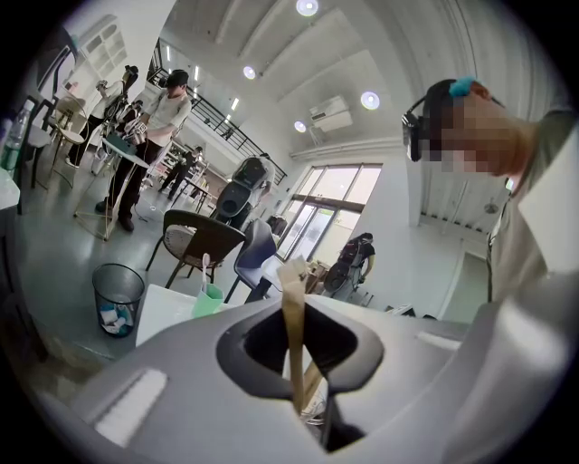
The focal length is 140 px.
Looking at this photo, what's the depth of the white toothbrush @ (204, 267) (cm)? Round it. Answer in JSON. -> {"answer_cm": 32}
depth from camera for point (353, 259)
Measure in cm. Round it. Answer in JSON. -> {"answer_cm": 183}
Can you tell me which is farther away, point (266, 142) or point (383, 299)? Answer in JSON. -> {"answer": "point (266, 142)"}
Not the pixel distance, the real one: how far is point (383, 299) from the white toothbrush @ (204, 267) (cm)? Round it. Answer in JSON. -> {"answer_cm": 286}
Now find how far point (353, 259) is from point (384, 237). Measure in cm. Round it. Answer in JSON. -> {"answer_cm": 135}
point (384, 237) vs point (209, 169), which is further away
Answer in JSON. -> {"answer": "point (209, 169)"}
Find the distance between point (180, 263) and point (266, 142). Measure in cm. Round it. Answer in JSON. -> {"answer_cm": 600}
